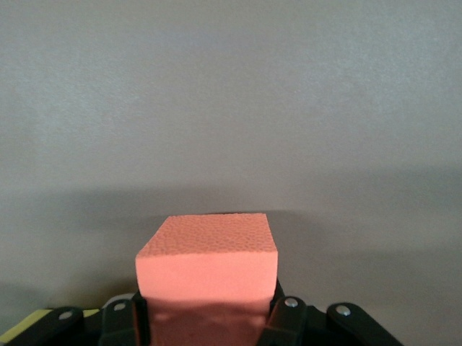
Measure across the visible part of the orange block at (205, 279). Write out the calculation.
True size ≈ 6.0 cm
Edges: (137, 279), (276, 279)
Size in the image = 276 - 137 = 139 px
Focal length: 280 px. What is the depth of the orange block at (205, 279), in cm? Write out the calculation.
Depth = focal length × true size / size in the image = 280 × 6.0 / 139 = 12.1 cm
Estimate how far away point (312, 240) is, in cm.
20.4
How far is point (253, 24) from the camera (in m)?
0.187
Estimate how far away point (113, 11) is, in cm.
19.3
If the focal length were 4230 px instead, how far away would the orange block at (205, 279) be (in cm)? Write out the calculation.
Depth = focal length × true size / size in the image = 4230 × 6.0 / 139 = 182.6 cm
